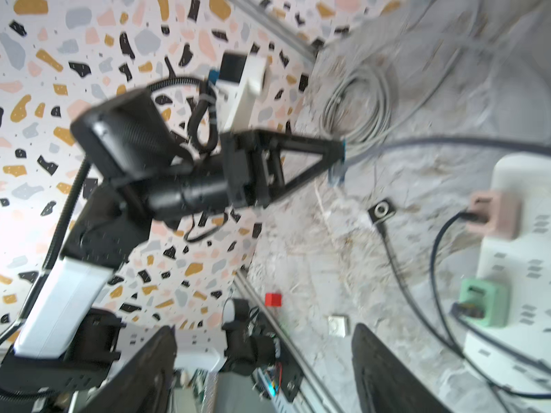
[request] Measuring the white power strip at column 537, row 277's sideways offset from the gripper along the camera's right-to-left axis, is it positive or negative?
[reply] negative
[request] If the green adapter were pushed a little toward the left edge of the frame, would it get farther from the centre?
[reply] no
[request] To keep clear of the green adapter, which way should the gripper head, left or right, from the camera's view?
[reply] left
[request] Which border of the image, right or left, is nearer to the white power strip?
[reply] right
